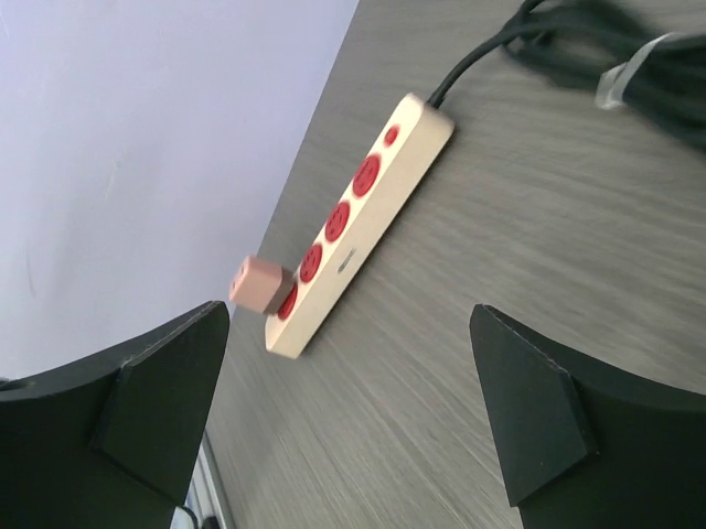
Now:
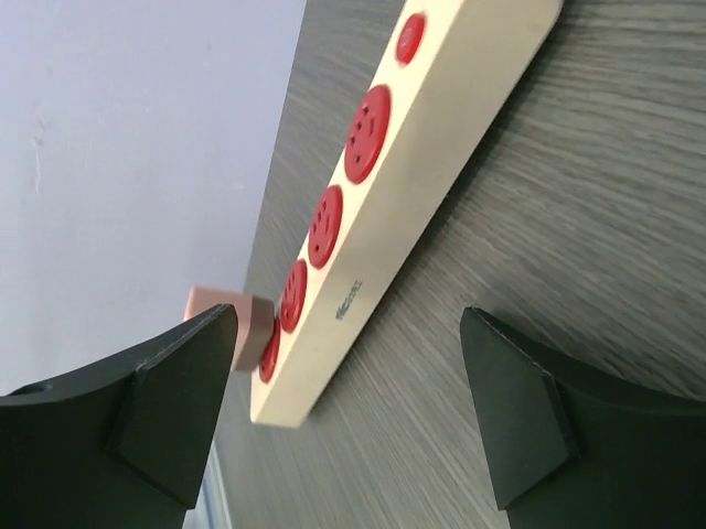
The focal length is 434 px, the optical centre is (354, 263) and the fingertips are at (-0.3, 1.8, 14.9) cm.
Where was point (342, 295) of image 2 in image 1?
[344, 256]
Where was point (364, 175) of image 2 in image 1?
[363, 195]
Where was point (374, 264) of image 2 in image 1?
[363, 240]
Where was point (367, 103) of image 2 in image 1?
[368, 160]
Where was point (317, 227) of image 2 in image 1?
[332, 221]
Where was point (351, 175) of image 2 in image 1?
[356, 193]
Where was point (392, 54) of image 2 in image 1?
[381, 141]
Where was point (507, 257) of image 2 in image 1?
[441, 243]
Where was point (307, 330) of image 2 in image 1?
[319, 279]
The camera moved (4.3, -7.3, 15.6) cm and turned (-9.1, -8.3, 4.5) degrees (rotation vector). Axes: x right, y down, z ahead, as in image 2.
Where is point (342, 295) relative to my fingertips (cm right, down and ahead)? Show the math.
In image 1: (344, 256)
Lens distortion: small
With the camera's turn undone = (344, 256) rotated by (9.1, 8.3, -4.5) degrees = (404, 184)
Shift in y = 184 − 295 = -111 px
Pixels from centre = 184 − 263 = -79 px
Depth = (focal length × move down − pixels from centre × move ahead) / shift = (434 × (-7.3) − (-79) × 15.6) / (-111) = (-3168.2 − (-1232.4)) / (-111) = -1935.8 / (-111) = 17.4 cm
Right of the camera = (x − centre x) × depth / focal length = (342 − 354) × 17.4 / 434 = -0.5 cm
Down from the camera = (y − centre y) × depth / focal length = (295 − 263) × 17.4 / 434 = 1.3 cm
Offset = (right, down, depth) − fingertips = (-0.5, 1.3, 17.4) − (-0.3, 1.8, 14.9) = (-0.2, -0.5, 2.5) cm
Between the fingers? no
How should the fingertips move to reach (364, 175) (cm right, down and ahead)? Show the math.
In image 1: (363, 195)
Lens distortion: small
With the camera's turn undone = (363, 195) rotated by (9.1, 8.3, -4.5) degrees = (420, 117)
Shift in y = 117 − 175 = -58 px
Pixels from centre = 117 − 263 = -146 px
Depth = (focal length × move down − pixels from centre × move ahead) / shift = (434 × (-7.3) − (-146) × 15.6) / (-58) = (-3168.2 − (-2277.6)) / (-58) = -890.6 / (-58) = 15.4 cm
Right of the camera = (x − centre x) × depth / focal length = (364 − 354) × 15.4 / 434 = 0.4 cm
Down from the camera = (y − centre y) × depth / focal length = (175 − 263) × 15.4 / 434 = -3.1 cm
Offset = (right, down, depth) − fingertips = (0.4, -3.1, 15.4) − (-0.3, 1.8, 14.9) = (0.7, -4.9, 0.5) cm
Between the fingers? no
